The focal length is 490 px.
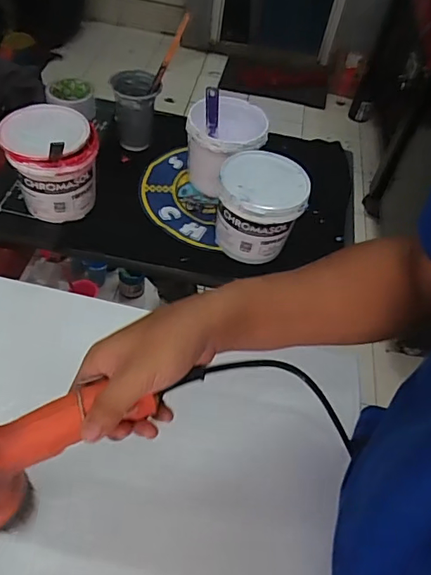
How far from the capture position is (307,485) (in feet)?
1.83

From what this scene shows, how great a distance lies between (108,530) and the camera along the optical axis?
0.50m

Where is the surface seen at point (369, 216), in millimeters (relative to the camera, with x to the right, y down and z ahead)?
(731, -341, 2357)

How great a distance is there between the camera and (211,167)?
79.1 centimetres

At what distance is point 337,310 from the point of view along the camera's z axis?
16.60 inches

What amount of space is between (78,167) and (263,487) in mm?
477

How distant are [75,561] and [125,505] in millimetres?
67

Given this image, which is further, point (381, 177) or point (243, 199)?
point (381, 177)

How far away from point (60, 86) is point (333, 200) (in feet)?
2.00

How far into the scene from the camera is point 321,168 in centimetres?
100.6

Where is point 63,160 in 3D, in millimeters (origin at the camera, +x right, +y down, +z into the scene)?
(-208, -175, 657)

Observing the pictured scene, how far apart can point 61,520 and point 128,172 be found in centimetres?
57.1

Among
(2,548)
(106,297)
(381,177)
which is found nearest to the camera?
(2,548)

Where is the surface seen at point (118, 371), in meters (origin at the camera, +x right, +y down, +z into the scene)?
(-0.069, 0.059, 0.346)

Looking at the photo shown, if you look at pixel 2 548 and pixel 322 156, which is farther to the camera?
pixel 322 156

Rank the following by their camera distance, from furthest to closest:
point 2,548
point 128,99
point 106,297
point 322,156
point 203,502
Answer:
point 106,297, point 322,156, point 128,99, point 203,502, point 2,548

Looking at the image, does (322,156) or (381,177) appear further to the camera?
(381,177)

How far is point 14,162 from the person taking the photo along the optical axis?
66.9cm

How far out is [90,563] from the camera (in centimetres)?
48.3

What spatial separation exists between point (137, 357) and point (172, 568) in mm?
273

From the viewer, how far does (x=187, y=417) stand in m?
0.57

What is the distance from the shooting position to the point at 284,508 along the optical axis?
543 millimetres

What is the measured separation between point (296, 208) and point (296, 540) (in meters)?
0.40
